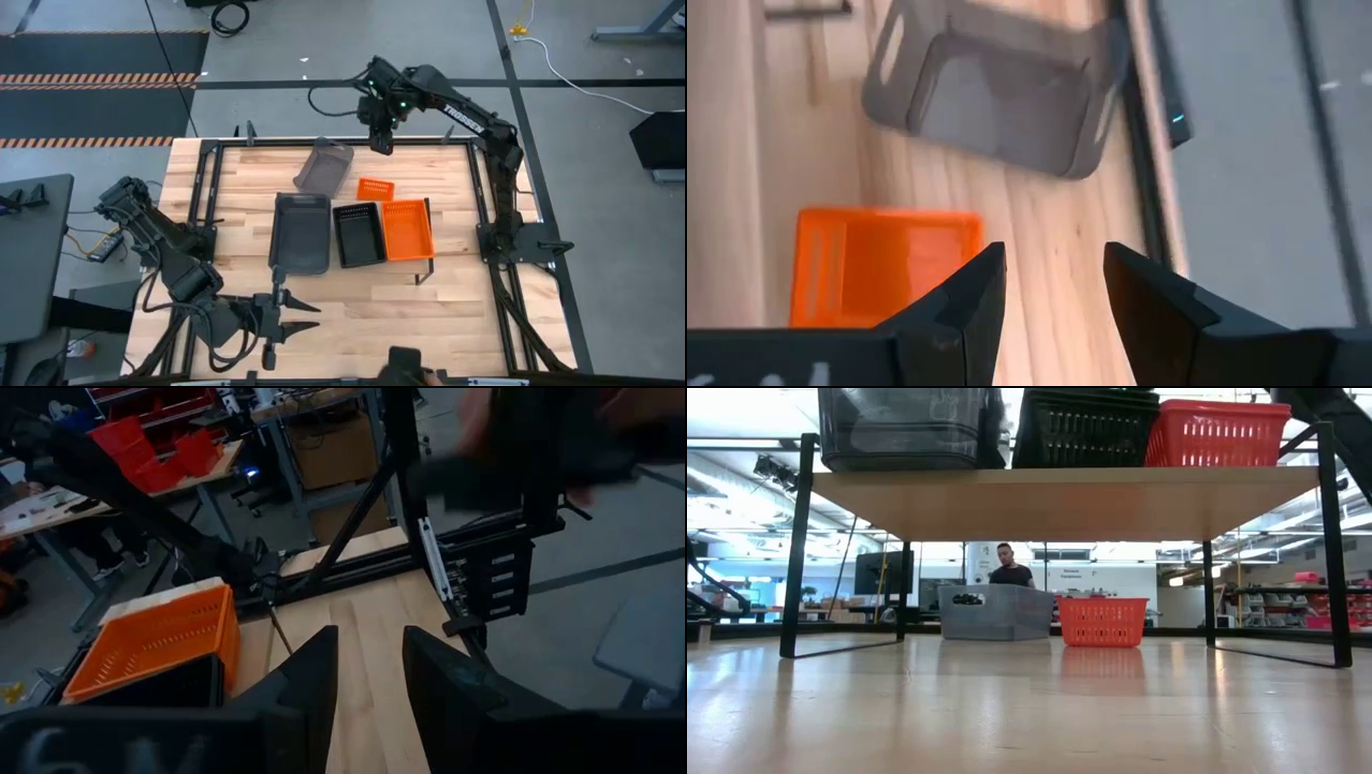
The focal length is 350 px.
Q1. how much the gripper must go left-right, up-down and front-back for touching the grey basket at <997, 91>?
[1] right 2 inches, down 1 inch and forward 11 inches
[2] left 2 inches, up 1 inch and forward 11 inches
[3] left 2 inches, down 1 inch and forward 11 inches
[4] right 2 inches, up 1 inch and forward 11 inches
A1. 2

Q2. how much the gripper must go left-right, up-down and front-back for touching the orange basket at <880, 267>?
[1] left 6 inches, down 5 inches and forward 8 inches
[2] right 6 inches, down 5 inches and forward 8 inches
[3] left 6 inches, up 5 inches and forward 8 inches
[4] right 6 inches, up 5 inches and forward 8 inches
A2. 1

